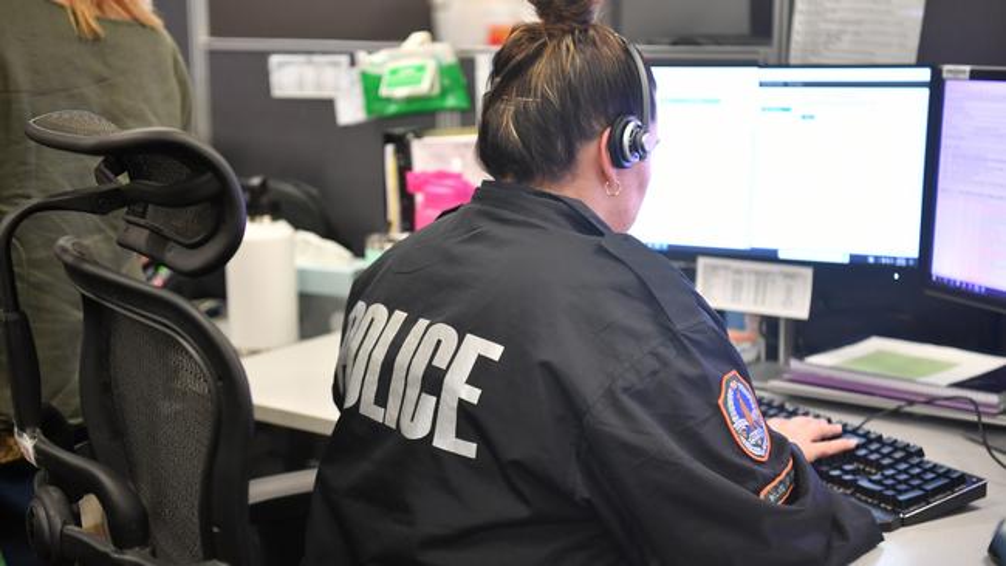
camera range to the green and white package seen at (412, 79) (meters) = 4.01
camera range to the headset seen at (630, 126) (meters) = 2.68
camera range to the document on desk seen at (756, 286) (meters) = 3.47
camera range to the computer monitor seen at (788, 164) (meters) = 3.37
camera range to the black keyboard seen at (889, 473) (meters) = 2.88
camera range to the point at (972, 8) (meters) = 3.36
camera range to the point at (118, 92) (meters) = 3.47
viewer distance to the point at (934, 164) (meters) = 3.21
